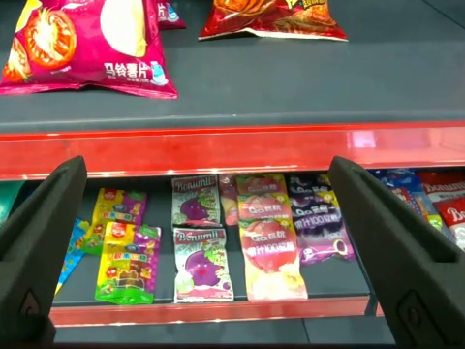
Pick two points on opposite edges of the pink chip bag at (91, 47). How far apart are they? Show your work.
Actual span ~ 14.4 cm
Endpoints: (11, 45), (163, 49)
Span in the image = sqrt((163 - 11)**2 + (49 - 45)**2) = 152 px
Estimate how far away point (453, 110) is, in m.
0.28
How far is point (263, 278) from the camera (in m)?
0.60
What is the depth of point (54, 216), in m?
0.10
